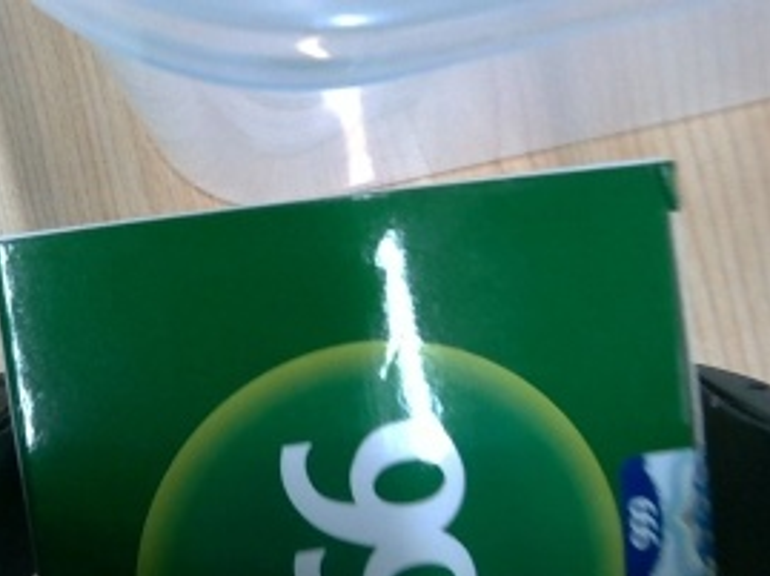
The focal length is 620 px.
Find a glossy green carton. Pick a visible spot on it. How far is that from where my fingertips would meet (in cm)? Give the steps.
Where the fingertips would meet: pixel (354, 379), depth ≈ 11.2 cm
Glossy green carton: pixel (350, 442), depth ≈ 6.8 cm
Forward = object depth - fingertip depth = 6.8 - 11.2 = -4.4 cm
Right of the fingertips ≈ -0.4 cm
Down from the fingertips ≈ 0.4 cm
Straight-line distance = sqrt(forward^2 + right^2 + down^2) = sqrt((-4.4)^2 + (-0.4)^2 + 0.4^2) = 4.4 cm
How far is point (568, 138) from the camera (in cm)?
14.8
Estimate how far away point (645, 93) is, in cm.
14.8
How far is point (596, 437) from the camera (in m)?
0.070
